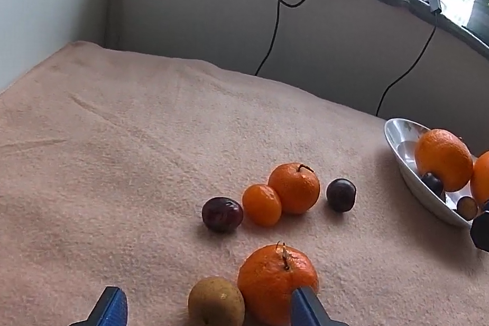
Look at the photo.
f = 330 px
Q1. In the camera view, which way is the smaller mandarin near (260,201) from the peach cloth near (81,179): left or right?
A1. right

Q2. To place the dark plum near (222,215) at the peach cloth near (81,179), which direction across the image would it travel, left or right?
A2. left

